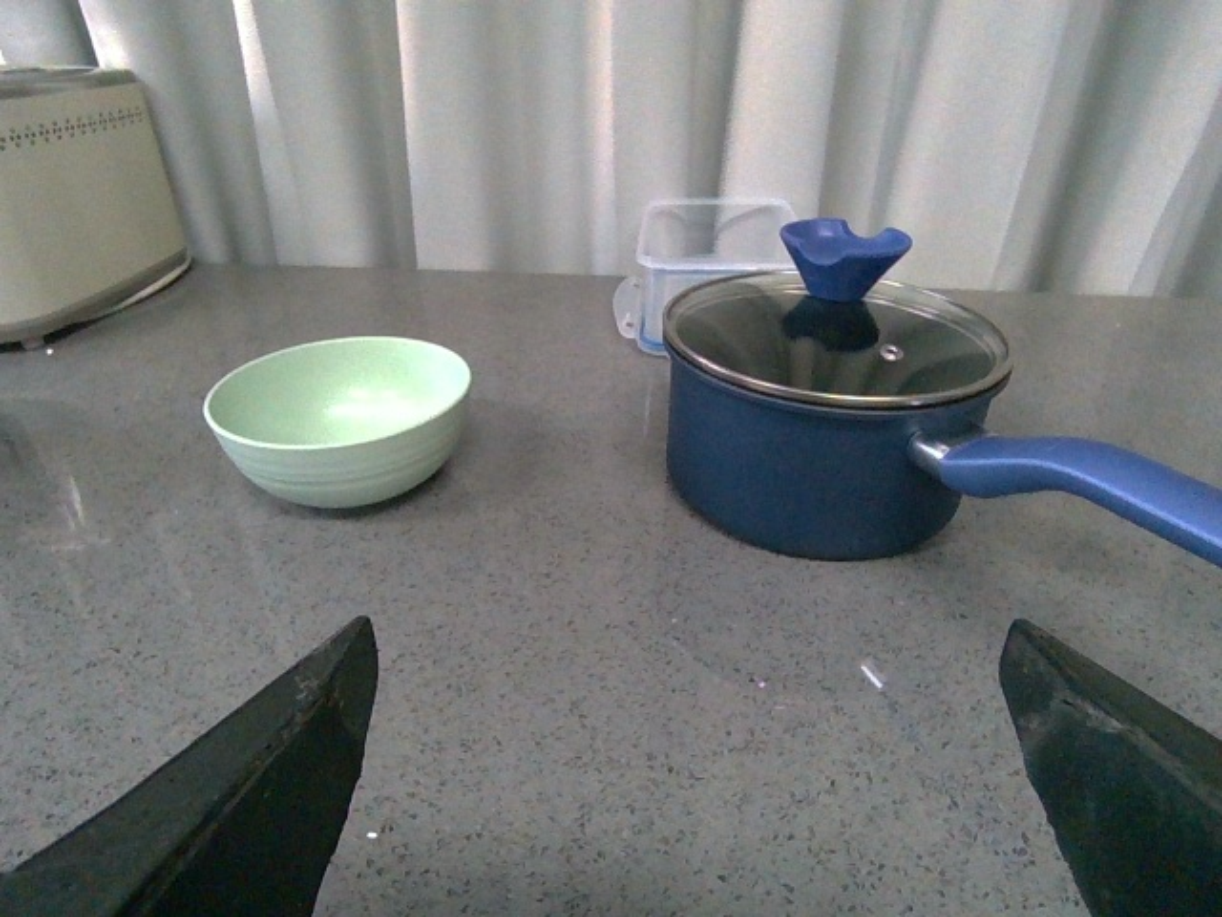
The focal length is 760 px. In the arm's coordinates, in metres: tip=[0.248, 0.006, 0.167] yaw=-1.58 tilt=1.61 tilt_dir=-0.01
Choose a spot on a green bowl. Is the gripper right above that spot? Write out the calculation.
Green bowl: at (338, 419)
Going straight down, the gripper lands: below the image
Offset right in the image ≈ -0.177 m
Offset up in the image ≈ 0.337 m
Image right, in the arm's axes = (cos(yaw), sin(yaw)) = (cos(-1.58), sin(-1.58)) = (-0.009, -1.000)
Image up, in the arm's axes = (-sin(yaw), cos(yaw)) = (1.000, -0.009)
Move = offset right × image right + offset up × image up = -0.177 × (-0.009, -1.000) + 0.337 × (1.000, -0.009) = (0.339, 0.174) m
Target = tip + move = (0.248, 0.006) + (0.339, 0.174) = (0.587, 0.180) m
Length of the move = √(0.339² + 0.174²) = 0.381 m
Lined up (within 0.02 m)? 0.381 ≥ 0.02, so no
